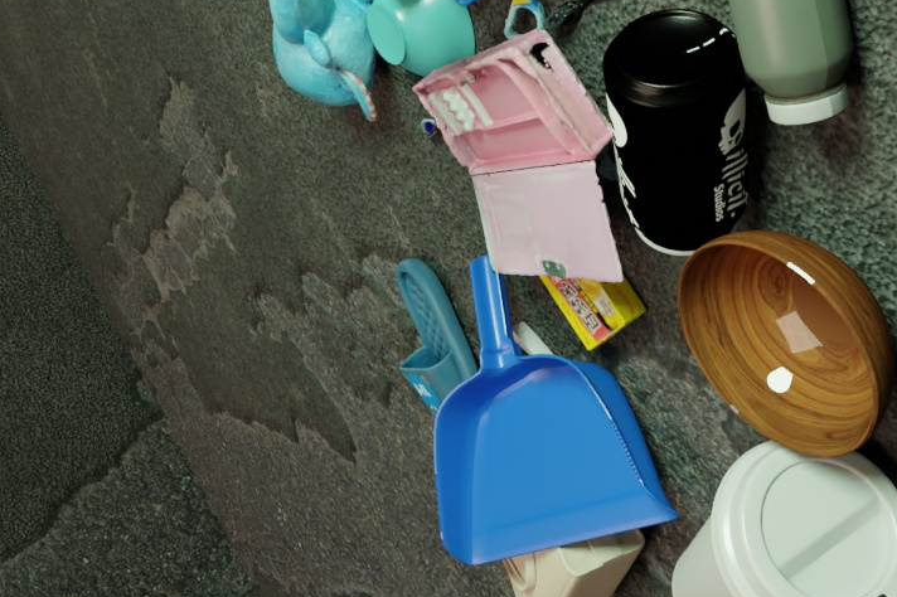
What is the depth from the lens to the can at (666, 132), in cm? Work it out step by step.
Edge pixels: (661, 10), (688, 255)
Actual span parallel to the image plane ~ 14.9 cm
Apparent span = sqrt((688 - 661)**2 + (255 - 10)**2) = 246 px
Focal length ~ 1160 px
Depth = focal length * actual span / apparent span = 1160 * 14.9 / 246 = 70.3 cm
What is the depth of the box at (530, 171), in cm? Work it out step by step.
Edge pixels: (502, 41), (608, 281)
Actual span parallel to the image plane ~ 19.2 cm
Apparent span = sqrt((608 - 502)**2 + (281 - 41)**2) = 262 px
Depth = focal length * actual span / apparent span = 1160 * 19.2 / 262 = 85.0 cm
